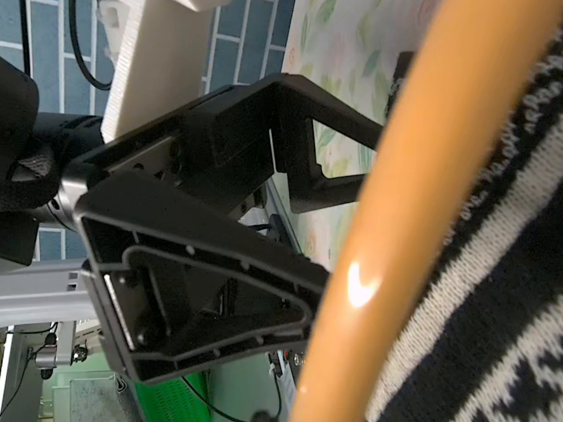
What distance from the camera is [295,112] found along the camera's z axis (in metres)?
0.20

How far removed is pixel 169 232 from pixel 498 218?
125 millimetres

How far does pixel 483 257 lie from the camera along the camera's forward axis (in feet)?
0.57

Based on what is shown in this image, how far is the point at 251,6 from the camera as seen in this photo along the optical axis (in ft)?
1.96

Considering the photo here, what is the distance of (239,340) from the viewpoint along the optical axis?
0.494 ft

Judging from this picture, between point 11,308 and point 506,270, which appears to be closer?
point 506,270

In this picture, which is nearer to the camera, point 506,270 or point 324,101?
point 506,270

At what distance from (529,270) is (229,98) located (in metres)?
0.13

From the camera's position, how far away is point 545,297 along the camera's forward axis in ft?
0.49

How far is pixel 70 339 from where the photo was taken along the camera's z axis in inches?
34.63

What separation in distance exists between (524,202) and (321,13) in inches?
13.39

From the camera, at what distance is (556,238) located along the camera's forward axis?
145 millimetres

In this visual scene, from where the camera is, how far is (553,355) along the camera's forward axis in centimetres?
14.4

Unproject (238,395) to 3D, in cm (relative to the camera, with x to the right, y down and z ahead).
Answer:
(-6.7, 26.6, 68.3)

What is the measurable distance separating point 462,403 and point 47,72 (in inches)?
24.55

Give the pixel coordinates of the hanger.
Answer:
[390,184]

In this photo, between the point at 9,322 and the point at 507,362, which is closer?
the point at 507,362

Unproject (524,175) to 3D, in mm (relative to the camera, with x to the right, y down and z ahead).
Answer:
(89, -13, 157)
